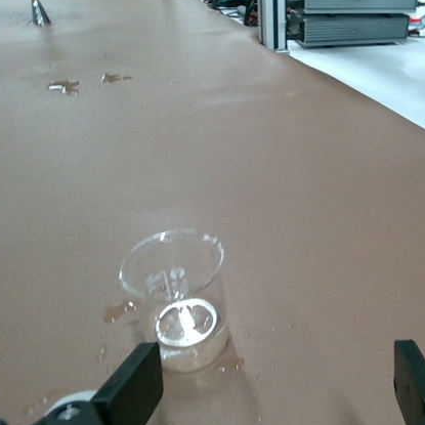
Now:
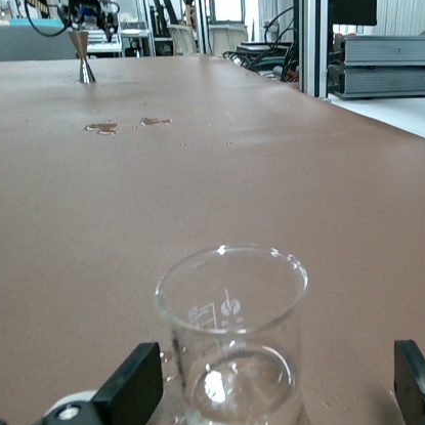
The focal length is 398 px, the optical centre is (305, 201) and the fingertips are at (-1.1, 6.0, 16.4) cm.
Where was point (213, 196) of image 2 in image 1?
[173, 164]
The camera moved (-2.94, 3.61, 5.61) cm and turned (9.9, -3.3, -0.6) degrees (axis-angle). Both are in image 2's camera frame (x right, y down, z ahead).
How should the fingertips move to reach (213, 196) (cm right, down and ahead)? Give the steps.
In image 1: (173, 164)
Lens distortion: small
Corrected for the turn = (173, 164) rotated by (-9.9, 3.3, 0.6) degrees = (198, 232)
Parallax in y = 232 - 196 = 36 px
Pixels from centre = 232 - 201 = 31 px
Depth = (focal length × move down - pixels from centre × move ahead) / parallax = (398 × 3.61 - 31 × 5.61) / 36 = (1436.78 - 173.91) / 36 = 1262.87 / 36 = 35.1 cm
Right of the camera = (x - centre x) × depth / focal length = (213 - 305) × 35.1 / 398 = -8.1 cm
Down from the camera = (y - centre y) × depth / focal length = (196 - 201) × 35.1 / 398 = -0.4 cm
From the fingertips = (right, down, depth) - fingertips = (-8.1, -0.4, 35.1) - (-1.1, 6.0, 16.4) = (-7.0, -6.4, 18.7) cm
Between the fingers? no
